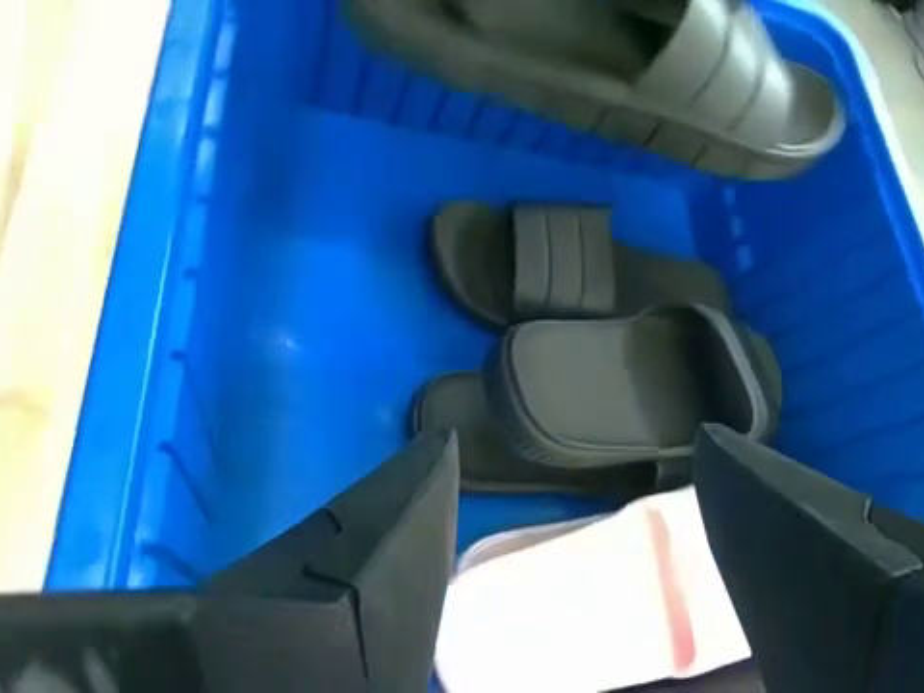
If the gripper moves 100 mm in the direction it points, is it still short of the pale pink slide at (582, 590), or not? Yes
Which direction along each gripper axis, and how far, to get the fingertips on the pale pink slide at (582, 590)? 16 mm to the right; 197 mm down; 183 mm forward
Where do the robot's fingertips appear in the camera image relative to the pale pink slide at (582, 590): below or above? Above
